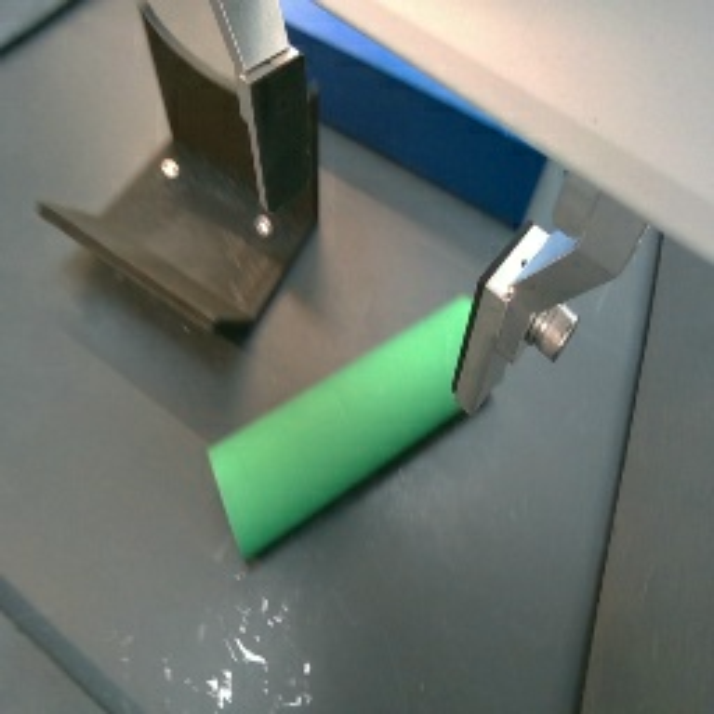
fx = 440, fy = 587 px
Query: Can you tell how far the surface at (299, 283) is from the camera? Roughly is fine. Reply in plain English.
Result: I'd estimate 27 centimetres.
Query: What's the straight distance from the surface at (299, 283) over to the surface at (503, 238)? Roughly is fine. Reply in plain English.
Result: I get 14 centimetres.
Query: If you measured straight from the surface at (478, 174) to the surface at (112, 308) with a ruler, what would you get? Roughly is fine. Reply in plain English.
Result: They're about 24 centimetres apart.
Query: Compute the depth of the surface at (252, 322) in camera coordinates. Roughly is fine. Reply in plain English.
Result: It's roughly 26 centimetres from the lens.
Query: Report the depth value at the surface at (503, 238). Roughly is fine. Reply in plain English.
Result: Roughly 30 centimetres from the viewpoint.
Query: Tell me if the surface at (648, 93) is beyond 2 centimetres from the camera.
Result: yes
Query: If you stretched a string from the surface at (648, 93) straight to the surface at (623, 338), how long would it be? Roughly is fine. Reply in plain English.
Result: Best guess: 25 centimetres.
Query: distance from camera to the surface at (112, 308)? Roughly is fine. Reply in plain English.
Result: It's 26 centimetres away.
